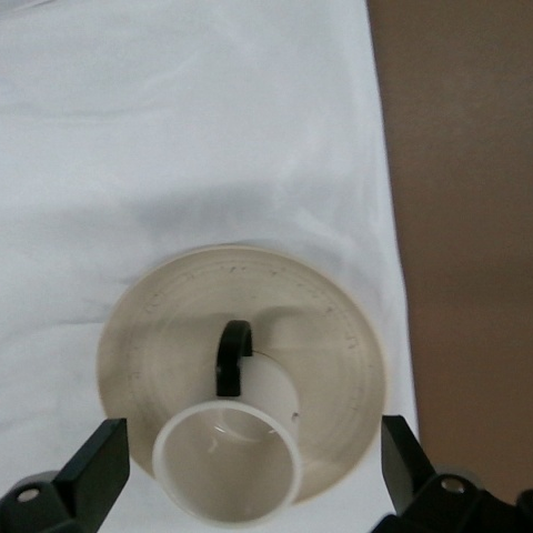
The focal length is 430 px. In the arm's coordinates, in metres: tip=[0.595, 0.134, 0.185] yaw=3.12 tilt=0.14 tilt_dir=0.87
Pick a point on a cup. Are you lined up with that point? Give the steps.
Cup: at (228, 461)
Where the gripper would land: (287, 295)
Offset right in the picture ≈ -0.047 m
Offset up in the picture ≈ -0.132 m
Picture right, in the arm's axes = (cos(yaw), sin(yaw)) = (cos(3.12), sin(3.12)) = (-1.000, 0.022)
Picture up, in the arm's axes = (-sin(yaw), cos(yaw)) = (-0.022, -1.000)
Move = offset right * picture right + offset up * picture up = -0.047 * (-1.000, 0.022) + (-0.132) * (-0.022, -1.000) = (0.050, 0.131) m
Target = tip + move = (0.595, 0.134) + (0.050, 0.131) = (0.645, 0.265) m
Distance to move = sqrt(0.050^2 + 0.131^2) = 0.140 m
Lined up (within 0.02 m)? 0.140 >= 0.02, so no
